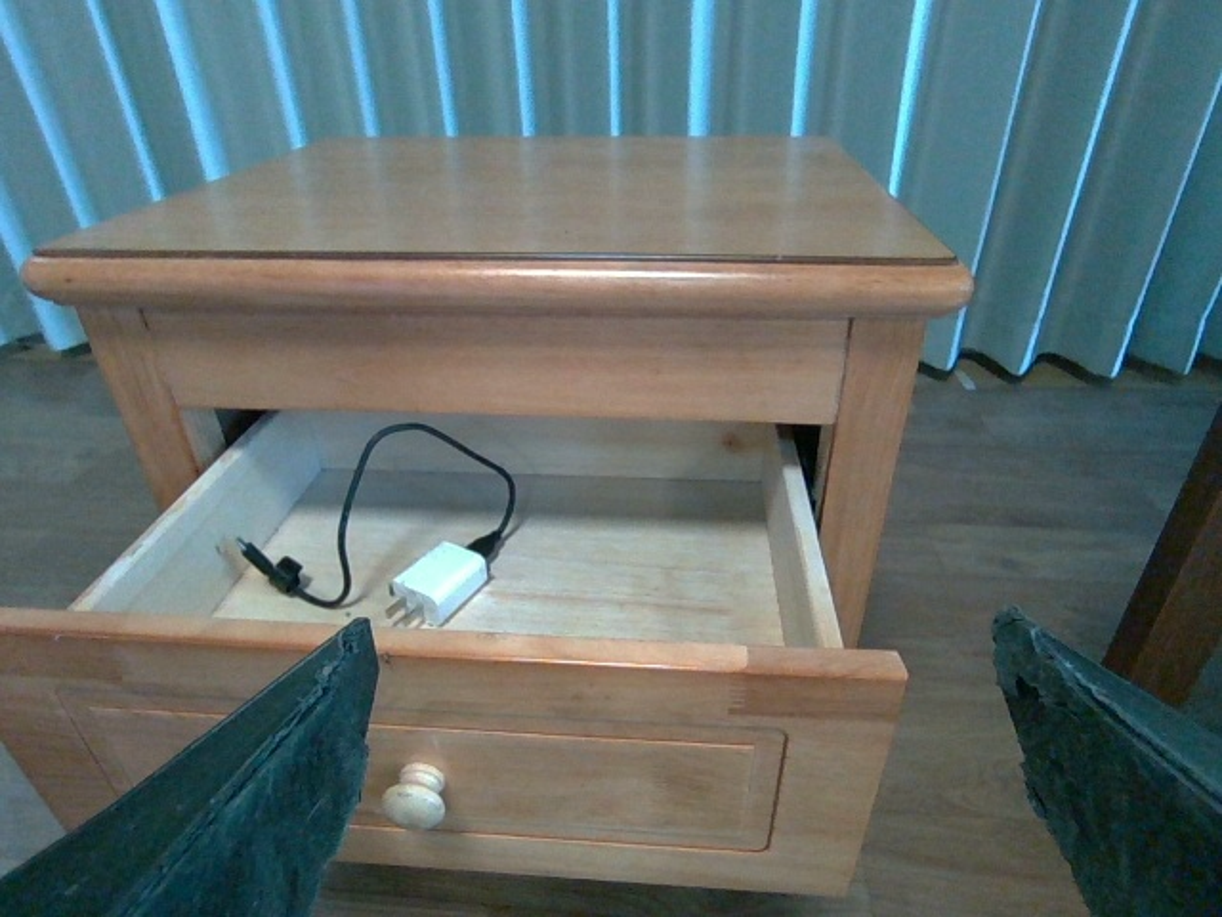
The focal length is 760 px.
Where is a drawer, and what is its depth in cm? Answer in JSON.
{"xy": [812, 575], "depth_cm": 36.5}
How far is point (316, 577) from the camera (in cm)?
47.4
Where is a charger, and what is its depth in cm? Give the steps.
Position in the image: (442, 583)
Opposite edges: (409, 611), (470, 551)
Size in the image = √((470 - 409)² + (611 - 551)²) = 86 px
Physical size ≈ 5.0 cm
Depth = focal length · physical size / size in the image = 760 · 5.0 / 86 = 44.2 cm
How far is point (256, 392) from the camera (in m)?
0.431
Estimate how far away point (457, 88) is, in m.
1.180
